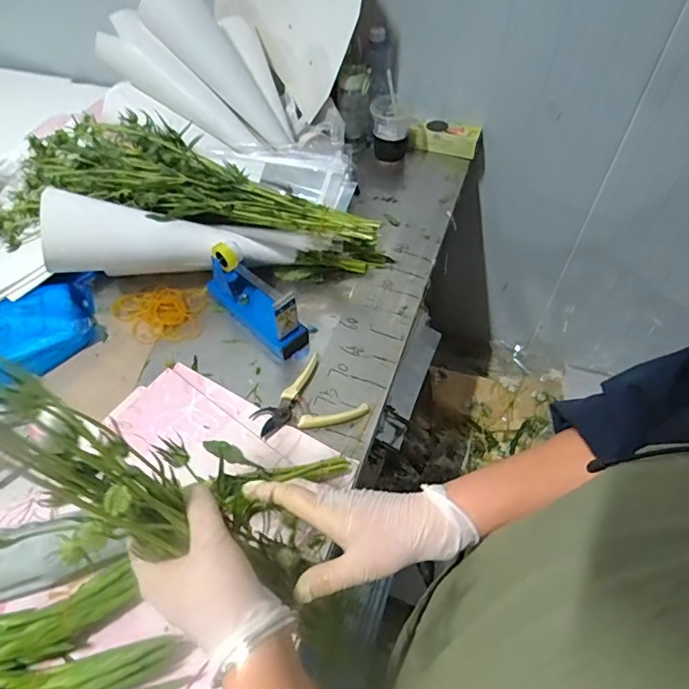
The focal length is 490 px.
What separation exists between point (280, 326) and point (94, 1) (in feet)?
3.20

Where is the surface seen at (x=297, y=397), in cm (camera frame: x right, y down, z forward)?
(-7.0, 7.9, 74.2)

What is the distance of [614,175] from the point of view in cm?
98.8

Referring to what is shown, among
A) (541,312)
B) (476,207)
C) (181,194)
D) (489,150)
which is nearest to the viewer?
(181,194)

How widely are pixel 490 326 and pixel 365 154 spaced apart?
0.61 meters

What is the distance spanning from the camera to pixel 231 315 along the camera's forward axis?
0.84 meters

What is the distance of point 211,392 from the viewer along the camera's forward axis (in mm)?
752

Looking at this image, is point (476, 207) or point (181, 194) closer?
point (181, 194)

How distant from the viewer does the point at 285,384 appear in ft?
2.51

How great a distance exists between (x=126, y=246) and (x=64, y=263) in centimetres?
9.2

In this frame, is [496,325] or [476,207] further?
[496,325]

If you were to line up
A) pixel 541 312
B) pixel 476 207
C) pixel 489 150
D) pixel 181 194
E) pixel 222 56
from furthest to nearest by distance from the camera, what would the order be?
pixel 541 312
pixel 476 207
pixel 489 150
pixel 222 56
pixel 181 194

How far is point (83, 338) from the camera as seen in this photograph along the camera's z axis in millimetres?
796

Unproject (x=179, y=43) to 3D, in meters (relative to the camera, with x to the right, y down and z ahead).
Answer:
(-0.299, -0.544, 0.896)

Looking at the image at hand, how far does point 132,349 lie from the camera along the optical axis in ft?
2.65

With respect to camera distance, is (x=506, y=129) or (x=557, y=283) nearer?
(x=506, y=129)

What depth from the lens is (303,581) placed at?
373 millimetres

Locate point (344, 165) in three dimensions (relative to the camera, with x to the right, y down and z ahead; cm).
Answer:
(-0.1, -32.7, 90.2)

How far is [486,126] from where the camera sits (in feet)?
3.29

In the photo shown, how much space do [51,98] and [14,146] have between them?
0.602 ft

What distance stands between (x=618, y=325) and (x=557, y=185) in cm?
44.3

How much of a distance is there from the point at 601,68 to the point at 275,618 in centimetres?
89.5

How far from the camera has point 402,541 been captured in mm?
374
